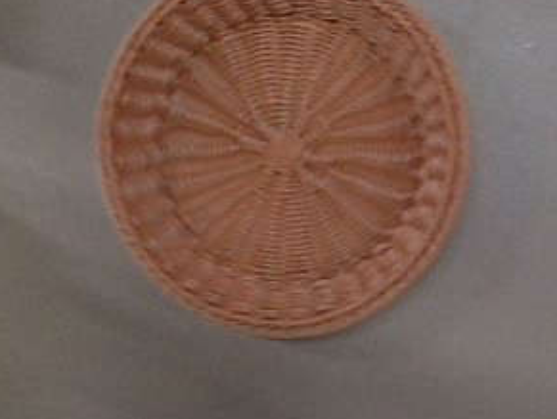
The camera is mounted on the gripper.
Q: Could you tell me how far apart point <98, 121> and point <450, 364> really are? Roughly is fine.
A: It's about 14 inches.
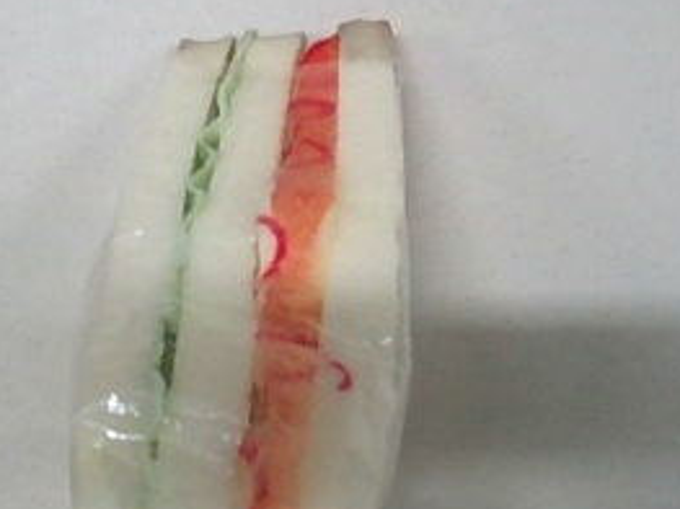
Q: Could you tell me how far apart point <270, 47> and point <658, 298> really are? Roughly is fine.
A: It's about 4 inches.
